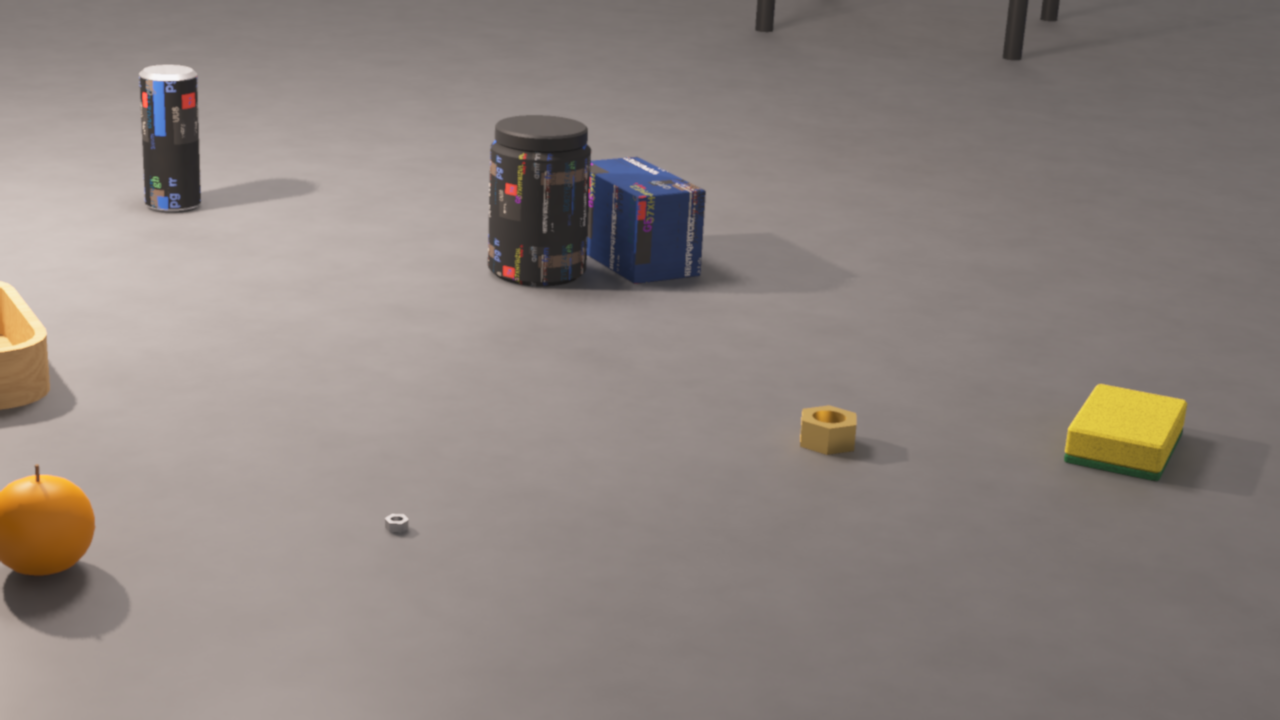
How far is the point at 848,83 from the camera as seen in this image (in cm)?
252.8

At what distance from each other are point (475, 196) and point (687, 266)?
1.041 feet

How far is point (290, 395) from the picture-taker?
54.05 inches

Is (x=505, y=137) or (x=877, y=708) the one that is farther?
(x=505, y=137)

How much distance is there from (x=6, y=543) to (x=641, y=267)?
2.362 ft

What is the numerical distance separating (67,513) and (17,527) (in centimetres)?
2.8

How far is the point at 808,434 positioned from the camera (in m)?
1.323

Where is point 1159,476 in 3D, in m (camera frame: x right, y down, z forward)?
(0.361, 0.081, 1.302)

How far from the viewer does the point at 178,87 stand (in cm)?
175.1

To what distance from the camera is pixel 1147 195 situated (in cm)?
204.5

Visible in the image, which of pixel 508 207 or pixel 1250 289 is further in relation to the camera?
pixel 1250 289

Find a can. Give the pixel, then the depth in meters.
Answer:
(170,138), 1.765 meters

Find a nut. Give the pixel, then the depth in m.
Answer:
(396,523), 1.165 m

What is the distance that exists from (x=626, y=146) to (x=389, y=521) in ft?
3.402

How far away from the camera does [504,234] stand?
162.8 centimetres

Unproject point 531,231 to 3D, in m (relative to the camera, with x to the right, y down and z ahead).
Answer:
(-0.094, -0.111, 1.617)

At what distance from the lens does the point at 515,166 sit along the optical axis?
5.255ft

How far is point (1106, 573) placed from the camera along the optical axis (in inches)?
45.83

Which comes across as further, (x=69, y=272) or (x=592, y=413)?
(x=69, y=272)
